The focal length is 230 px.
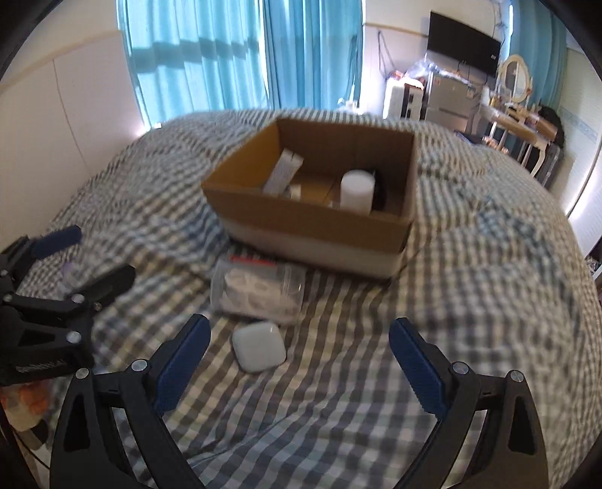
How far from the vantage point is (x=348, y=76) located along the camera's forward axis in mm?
1715

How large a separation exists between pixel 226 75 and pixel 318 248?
1700 millimetres

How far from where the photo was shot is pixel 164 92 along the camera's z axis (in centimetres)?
83.6

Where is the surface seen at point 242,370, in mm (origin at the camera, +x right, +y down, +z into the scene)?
(-60, 121, 210)

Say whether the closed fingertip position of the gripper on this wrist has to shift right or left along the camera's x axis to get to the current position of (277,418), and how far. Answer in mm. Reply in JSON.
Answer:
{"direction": "left", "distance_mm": 21}

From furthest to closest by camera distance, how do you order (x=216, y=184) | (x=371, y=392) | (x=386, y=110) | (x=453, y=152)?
(x=386, y=110), (x=453, y=152), (x=216, y=184), (x=371, y=392)

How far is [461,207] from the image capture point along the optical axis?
31.5cm

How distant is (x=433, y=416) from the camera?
0.351 ft

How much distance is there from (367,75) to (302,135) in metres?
2.048

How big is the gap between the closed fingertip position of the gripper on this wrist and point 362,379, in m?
0.097

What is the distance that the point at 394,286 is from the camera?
0.797 feet

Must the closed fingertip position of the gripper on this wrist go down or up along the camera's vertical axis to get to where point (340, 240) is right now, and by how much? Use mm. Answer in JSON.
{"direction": "up", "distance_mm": 48}

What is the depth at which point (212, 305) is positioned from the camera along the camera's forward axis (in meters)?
0.225

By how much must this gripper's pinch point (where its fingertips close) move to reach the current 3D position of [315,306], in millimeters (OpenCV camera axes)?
(15, 24, 123)

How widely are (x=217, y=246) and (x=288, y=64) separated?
2.294 meters

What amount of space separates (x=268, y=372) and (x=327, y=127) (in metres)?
0.338

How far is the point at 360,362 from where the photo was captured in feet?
0.616

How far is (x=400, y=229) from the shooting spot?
0.584 feet

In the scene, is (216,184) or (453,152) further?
(453,152)

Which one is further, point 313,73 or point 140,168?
point 313,73

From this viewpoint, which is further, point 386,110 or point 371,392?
point 386,110

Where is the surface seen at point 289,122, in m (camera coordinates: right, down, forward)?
(-0.019, -0.209, 0.333)

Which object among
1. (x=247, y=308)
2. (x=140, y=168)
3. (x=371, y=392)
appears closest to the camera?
(x=371, y=392)

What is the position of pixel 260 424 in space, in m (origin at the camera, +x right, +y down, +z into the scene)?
(-0.035, 0.152, 0.161)

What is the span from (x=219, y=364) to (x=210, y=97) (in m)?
1.588

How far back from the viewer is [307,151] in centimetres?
36.4
